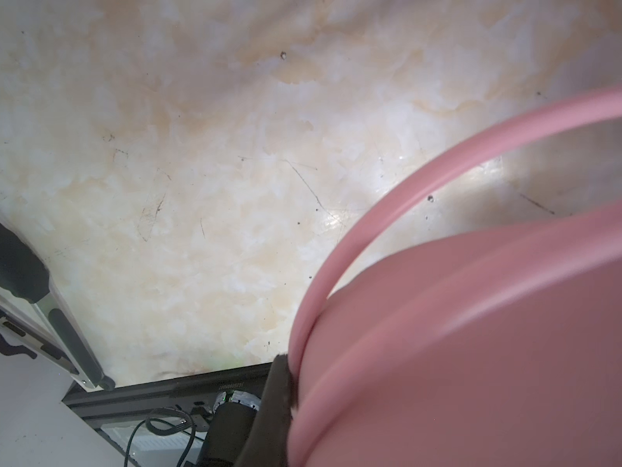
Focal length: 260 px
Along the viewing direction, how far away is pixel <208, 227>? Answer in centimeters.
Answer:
21.0 cm
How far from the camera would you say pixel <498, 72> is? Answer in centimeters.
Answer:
14.3 cm
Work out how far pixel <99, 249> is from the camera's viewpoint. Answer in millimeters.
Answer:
235 mm
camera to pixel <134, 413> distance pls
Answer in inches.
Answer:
14.5 in
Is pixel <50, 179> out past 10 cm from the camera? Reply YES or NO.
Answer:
YES
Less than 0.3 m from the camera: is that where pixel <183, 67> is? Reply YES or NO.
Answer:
YES
